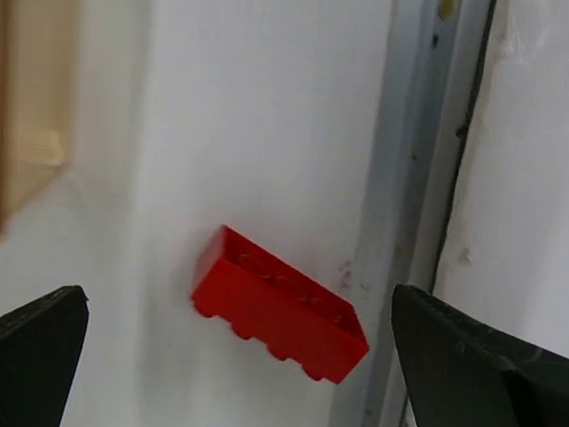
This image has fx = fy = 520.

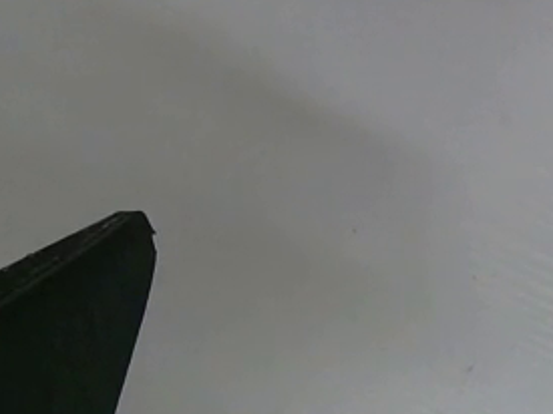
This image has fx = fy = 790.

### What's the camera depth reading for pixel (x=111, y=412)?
14.2 centimeters

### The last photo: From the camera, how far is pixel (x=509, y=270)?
26.3 centimeters

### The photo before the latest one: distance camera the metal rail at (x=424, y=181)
20.7 centimeters

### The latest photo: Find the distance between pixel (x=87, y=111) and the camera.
28.8 centimeters

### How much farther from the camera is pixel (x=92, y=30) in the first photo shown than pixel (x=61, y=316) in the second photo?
4.6 centimeters

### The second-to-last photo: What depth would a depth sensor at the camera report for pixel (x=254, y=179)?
18.8 centimeters

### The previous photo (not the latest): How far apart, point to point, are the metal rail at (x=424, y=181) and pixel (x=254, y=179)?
6.9 centimeters

